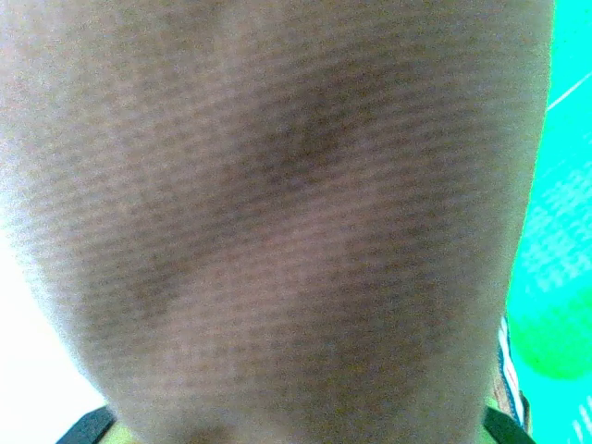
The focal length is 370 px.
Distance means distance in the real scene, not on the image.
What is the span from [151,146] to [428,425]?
6.2 cm

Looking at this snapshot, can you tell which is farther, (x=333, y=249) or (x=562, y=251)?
(x=562, y=251)

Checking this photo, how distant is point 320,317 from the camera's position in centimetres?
5.6

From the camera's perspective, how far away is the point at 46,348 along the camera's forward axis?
1.533 feet

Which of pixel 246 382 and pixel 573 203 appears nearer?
pixel 246 382

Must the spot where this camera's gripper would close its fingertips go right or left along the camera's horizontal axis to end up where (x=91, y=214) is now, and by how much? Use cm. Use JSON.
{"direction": "left", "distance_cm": 3.2}

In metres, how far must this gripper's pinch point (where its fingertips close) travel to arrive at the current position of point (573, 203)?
0.300

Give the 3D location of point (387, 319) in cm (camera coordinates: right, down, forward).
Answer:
(1.5, 1.5, 5.9)

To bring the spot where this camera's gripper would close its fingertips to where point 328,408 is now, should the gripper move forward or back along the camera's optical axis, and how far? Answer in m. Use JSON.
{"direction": "back", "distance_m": 0.035}

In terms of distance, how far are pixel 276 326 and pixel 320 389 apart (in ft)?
0.042

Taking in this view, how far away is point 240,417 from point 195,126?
4.7 cm

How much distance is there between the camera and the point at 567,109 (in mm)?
297

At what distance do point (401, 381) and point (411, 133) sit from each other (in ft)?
0.134

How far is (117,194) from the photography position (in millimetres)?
55

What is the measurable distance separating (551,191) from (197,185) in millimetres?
337

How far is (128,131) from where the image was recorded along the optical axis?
5.4 centimetres

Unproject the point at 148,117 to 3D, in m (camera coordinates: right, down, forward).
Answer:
(-0.022, -0.016, 0.054)

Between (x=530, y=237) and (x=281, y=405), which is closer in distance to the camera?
(x=281, y=405)

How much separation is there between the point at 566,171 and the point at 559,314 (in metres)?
0.115

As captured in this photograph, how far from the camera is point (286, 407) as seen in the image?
0.057 meters

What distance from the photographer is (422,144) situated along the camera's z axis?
56 mm

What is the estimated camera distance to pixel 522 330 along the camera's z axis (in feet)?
1.005

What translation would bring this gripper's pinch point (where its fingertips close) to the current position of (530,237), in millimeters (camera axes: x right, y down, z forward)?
(202, -26, 218)

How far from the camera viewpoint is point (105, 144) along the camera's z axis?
0.054 m

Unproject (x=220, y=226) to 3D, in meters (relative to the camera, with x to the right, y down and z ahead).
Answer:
(-0.012, 0.000, 0.057)
